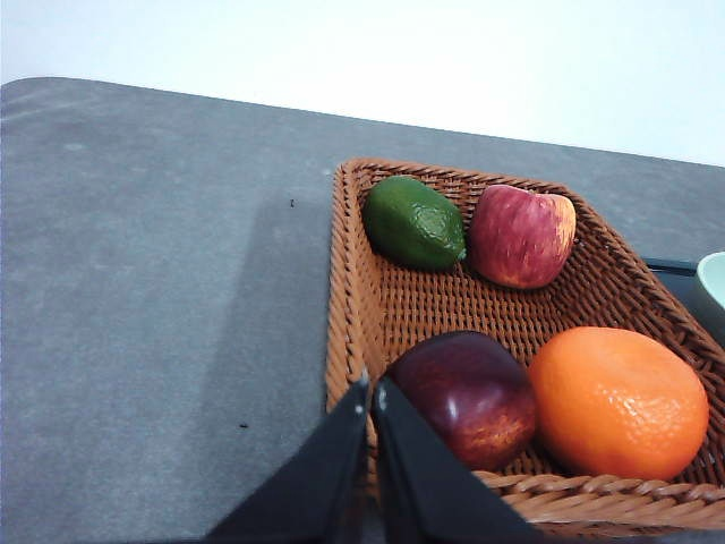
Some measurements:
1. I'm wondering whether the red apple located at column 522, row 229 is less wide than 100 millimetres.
Yes.
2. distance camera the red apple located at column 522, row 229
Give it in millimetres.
335 millimetres.
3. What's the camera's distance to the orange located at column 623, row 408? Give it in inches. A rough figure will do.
8 inches.
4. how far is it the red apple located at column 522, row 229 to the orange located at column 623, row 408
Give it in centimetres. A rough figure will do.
15 centimetres.
